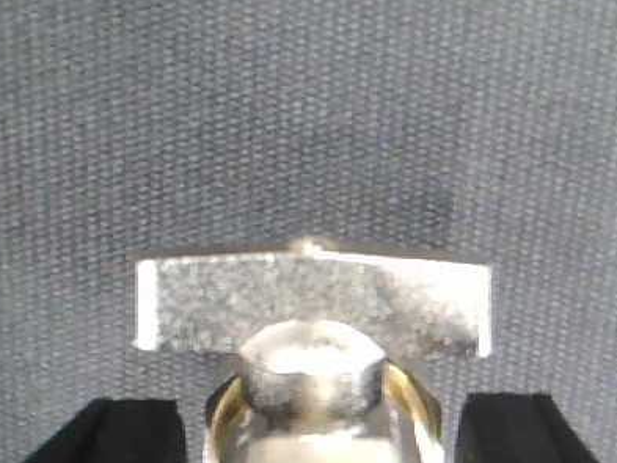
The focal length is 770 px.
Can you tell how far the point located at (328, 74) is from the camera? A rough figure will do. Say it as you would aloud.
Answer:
Fourteen centimetres
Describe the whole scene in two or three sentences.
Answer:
A shiny metal fitting that looks like a valve, with a flat silver crossbar and some gold-coloured metal below it, is seen against a grey surface with a woven texture. Two black shapes, likely gripper fingertips, poke in at the bottom edge on either side of it.
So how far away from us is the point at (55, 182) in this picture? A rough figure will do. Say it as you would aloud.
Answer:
Fifteen centimetres
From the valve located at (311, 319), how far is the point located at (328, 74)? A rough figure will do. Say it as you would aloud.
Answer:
Six centimetres
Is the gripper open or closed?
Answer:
The gripper appears open, with its black fingertips spread apart.
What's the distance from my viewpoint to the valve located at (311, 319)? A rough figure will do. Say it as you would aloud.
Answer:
Ten centimetres
